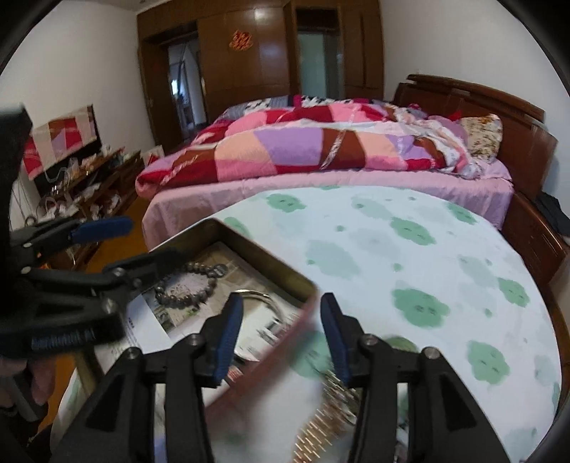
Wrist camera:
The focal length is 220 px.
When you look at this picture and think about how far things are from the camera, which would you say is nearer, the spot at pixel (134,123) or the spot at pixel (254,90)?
The spot at pixel (134,123).
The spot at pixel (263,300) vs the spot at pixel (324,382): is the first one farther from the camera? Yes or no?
Yes.
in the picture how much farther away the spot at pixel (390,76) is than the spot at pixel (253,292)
Approximately 190.6 cm.
